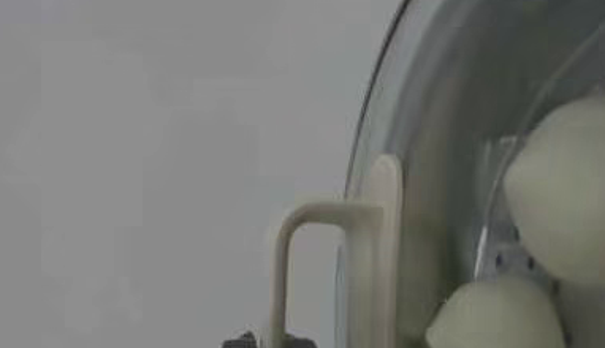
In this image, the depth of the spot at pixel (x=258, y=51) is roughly 520 millimeters.
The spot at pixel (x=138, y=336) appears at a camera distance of 464 millimeters.
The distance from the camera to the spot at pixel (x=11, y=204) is 459 millimeters.
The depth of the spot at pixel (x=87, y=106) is 483 millimeters.
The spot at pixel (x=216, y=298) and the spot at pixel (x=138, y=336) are 81 millimeters apart.
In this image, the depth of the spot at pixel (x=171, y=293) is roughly 475 millimeters.
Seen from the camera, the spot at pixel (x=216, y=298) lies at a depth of 481 millimeters.
